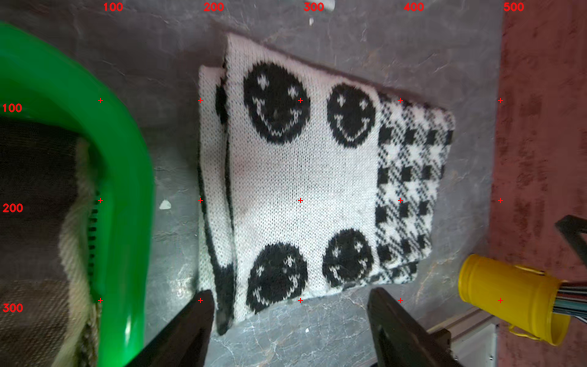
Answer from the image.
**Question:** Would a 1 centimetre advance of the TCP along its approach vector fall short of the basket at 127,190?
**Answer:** yep

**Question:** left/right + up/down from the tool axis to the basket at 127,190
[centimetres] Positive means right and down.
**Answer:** (-7.6, -4.2)

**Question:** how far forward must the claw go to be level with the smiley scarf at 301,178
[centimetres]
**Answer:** 11.1

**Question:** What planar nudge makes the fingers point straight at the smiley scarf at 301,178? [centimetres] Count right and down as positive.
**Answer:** (1.0, -0.4)

